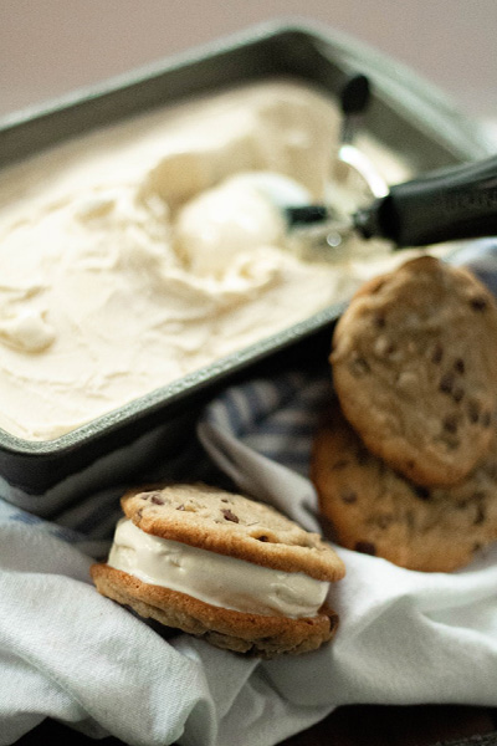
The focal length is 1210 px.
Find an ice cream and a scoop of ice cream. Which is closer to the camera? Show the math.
Ice cream: at (215, 576), depth ≈ 37.6 cm
Scoop of ice cream: at (235, 219), depth ≈ 51.4 cm
Comparison: 37.6 < 51.4
Closer to the camera: ice cream
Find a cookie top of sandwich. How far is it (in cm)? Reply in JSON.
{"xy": [231, 529], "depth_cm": 37.9}
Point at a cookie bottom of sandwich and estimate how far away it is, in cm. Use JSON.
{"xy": [215, 618], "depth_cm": 37.5}
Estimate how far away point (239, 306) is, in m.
0.480
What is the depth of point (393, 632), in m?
0.414
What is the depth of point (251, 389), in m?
0.459
